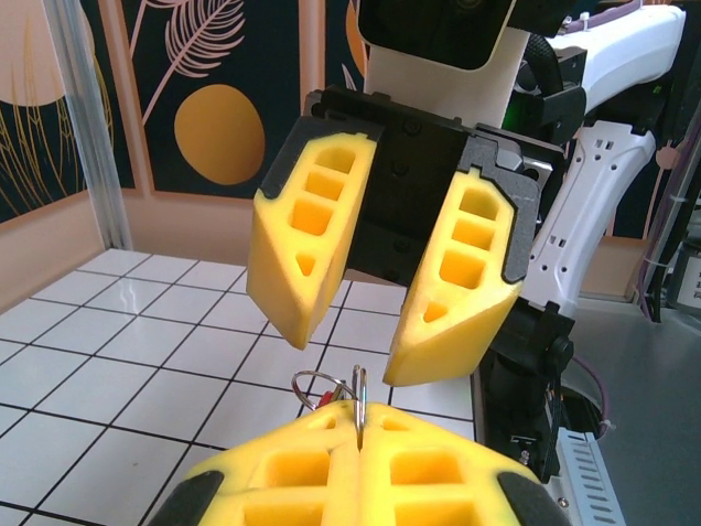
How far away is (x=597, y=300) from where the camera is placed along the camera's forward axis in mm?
750

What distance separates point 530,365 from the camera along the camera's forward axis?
1.463 feet

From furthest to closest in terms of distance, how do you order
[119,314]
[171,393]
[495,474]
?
[119,314]
[171,393]
[495,474]

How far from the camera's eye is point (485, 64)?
0.432 feet

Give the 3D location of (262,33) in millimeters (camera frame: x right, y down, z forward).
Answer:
(-143, -375, 710)

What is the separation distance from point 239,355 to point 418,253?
18.72 inches

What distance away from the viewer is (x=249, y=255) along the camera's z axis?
0.12 metres

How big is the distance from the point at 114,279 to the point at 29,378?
0.838 feet

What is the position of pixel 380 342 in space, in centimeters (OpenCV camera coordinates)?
(4.4, 11.5, 63.1)

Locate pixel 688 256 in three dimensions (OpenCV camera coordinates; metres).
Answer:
(0.540, -0.011, 0.692)

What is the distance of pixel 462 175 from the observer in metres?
0.13

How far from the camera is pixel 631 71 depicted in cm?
34.4

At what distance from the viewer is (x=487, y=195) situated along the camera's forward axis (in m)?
0.13

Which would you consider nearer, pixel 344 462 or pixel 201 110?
pixel 344 462

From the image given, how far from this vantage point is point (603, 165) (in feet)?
1.37

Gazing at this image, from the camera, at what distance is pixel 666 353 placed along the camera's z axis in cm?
62.8

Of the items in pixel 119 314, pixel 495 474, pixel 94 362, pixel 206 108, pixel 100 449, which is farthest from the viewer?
pixel 206 108

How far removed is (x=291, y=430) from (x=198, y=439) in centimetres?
44.8

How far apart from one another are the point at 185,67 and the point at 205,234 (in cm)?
31.1

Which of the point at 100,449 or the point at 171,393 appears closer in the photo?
the point at 100,449

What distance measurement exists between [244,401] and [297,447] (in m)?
0.48

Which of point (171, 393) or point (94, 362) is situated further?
point (94, 362)

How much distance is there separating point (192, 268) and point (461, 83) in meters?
0.75
